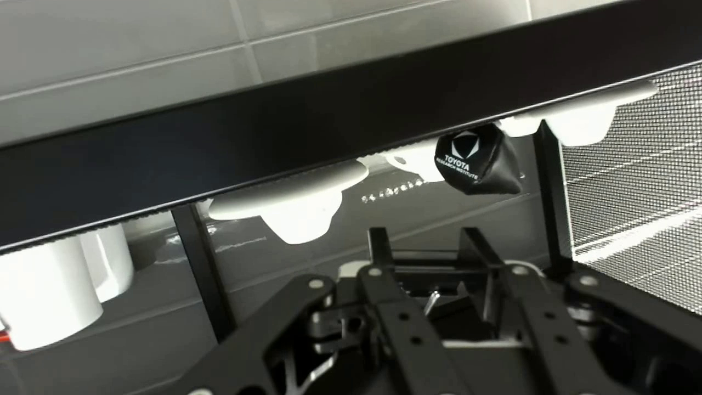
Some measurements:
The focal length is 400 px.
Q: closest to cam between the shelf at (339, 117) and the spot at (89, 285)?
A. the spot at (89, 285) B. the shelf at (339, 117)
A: B
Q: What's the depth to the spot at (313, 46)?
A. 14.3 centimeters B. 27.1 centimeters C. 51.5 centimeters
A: C
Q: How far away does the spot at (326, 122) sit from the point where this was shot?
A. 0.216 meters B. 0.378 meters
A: A
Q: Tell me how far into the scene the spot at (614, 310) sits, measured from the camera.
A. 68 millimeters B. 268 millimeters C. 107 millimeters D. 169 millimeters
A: C
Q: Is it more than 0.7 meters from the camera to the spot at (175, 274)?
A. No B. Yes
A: A
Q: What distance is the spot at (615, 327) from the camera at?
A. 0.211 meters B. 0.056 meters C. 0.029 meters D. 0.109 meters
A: D
